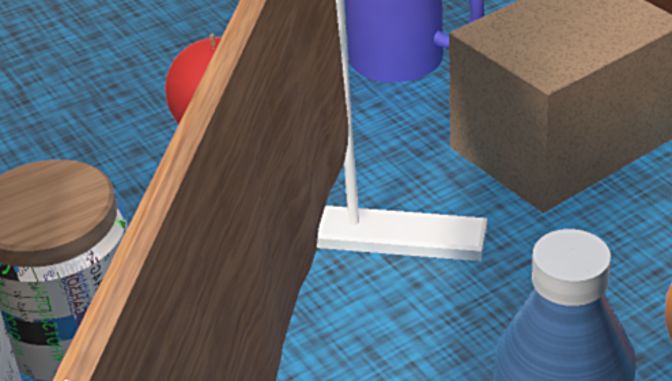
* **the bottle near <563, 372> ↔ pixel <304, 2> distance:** 20.7 centimetres
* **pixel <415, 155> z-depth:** 86.4 centimetres
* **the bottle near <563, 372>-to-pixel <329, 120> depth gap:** 14.4 centimetres
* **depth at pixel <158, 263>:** 42.5 centimetres
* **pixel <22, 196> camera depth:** 69.6 centimetres
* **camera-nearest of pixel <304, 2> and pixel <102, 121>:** pixel <304, 2>
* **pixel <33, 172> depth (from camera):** 71.2 centimetres
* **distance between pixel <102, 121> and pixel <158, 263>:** 50.9 centimetres
